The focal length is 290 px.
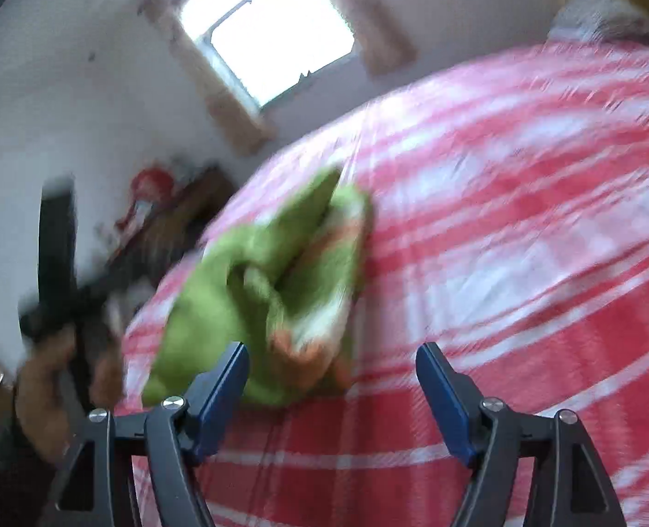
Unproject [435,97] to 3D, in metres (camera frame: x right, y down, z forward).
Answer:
(0.277, -0.422, 0.586)

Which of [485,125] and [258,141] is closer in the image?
[485,125]

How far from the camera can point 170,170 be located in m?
2.171

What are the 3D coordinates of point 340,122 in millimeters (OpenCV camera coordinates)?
(63, -588, 1083)

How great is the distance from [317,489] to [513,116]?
42.7 centimetres

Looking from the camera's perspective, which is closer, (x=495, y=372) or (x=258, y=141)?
(x=495, y=372)

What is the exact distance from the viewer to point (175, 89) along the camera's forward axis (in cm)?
190.7

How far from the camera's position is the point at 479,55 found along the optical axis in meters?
1.331

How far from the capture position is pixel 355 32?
1446mm

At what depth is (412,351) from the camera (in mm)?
141

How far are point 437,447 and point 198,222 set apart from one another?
235.6cm

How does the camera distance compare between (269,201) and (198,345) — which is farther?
(269,201)

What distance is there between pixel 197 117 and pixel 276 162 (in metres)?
1.507

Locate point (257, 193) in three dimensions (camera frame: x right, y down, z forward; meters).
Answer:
(-0.195, -0.206, 0.799)

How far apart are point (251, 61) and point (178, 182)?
1.217 m

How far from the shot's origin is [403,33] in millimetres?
1370

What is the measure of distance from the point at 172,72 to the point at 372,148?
244.0 cm

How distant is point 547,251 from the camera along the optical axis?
12.9 cm

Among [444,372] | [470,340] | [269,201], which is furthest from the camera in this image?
[269,201]

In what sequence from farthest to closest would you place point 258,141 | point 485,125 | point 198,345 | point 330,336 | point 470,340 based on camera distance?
point 258,141, point 485,125, point 198,345, point 330,336, point 470,340

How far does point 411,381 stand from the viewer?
12.7cm

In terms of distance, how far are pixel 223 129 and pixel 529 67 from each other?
7.039 feet

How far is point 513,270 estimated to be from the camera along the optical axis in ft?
0.451
